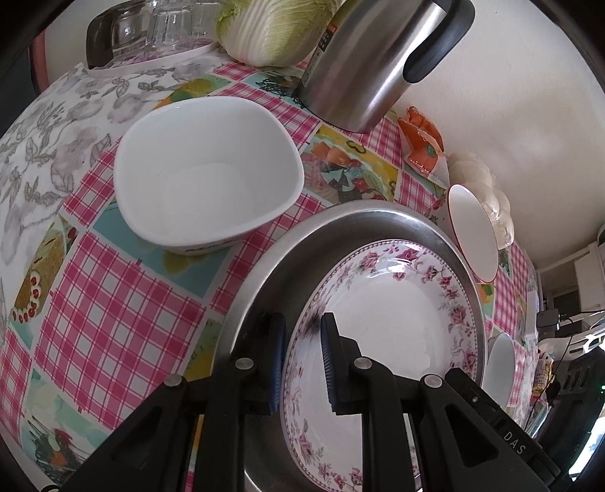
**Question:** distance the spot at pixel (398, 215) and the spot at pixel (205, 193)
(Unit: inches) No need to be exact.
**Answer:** 6

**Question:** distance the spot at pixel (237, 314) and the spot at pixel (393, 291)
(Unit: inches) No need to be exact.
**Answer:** 4

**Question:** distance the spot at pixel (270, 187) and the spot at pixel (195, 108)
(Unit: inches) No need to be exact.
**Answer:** 3

